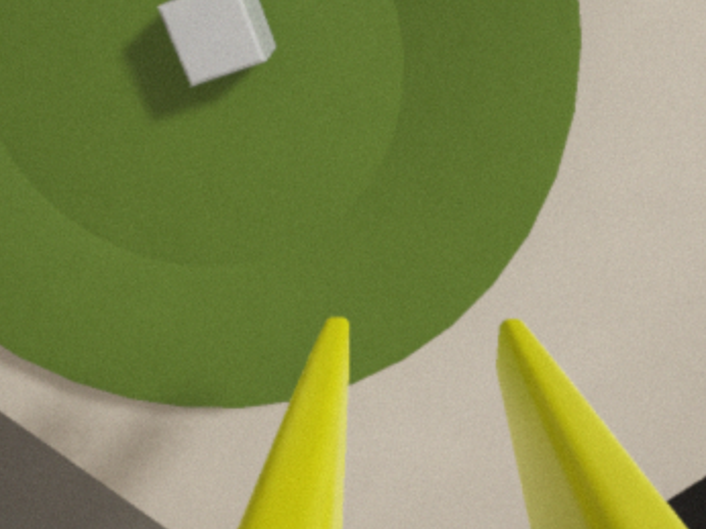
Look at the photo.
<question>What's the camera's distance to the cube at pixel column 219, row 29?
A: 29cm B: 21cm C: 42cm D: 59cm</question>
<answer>B</answer>
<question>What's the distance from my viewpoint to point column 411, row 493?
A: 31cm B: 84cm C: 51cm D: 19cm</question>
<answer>A</answer>
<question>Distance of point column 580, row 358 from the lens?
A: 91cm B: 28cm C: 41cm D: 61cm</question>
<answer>B</answer>
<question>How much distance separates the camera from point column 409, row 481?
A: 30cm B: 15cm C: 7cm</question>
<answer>A</answer>
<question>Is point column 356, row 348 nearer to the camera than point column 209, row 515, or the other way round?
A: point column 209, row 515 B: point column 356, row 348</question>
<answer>B</answer>
